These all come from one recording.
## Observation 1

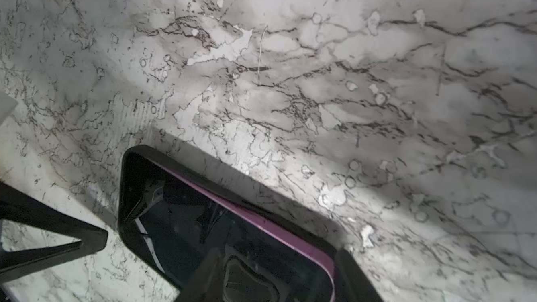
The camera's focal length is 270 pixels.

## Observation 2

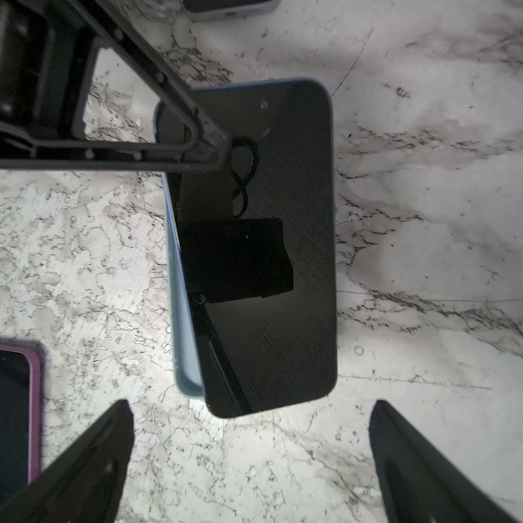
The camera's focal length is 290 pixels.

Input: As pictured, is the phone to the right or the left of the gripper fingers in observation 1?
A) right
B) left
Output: B
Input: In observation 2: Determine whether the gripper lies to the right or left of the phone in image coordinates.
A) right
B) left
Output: A
